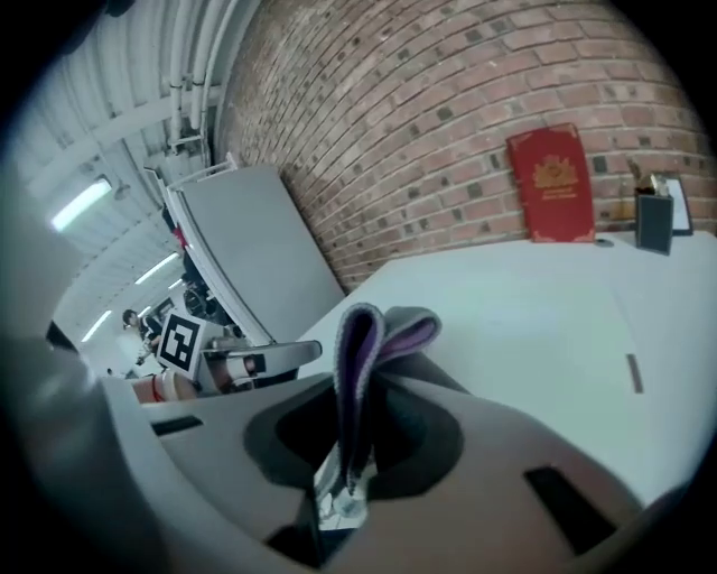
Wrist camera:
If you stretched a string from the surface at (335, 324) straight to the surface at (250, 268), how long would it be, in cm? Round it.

51 centimeters.

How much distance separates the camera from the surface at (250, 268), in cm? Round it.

68 centimeters.

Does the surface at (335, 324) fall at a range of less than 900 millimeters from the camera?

Yes.

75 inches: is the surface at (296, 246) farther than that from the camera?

No.

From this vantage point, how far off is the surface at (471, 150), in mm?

336 millimeters.

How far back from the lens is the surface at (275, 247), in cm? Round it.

77 centimeters.

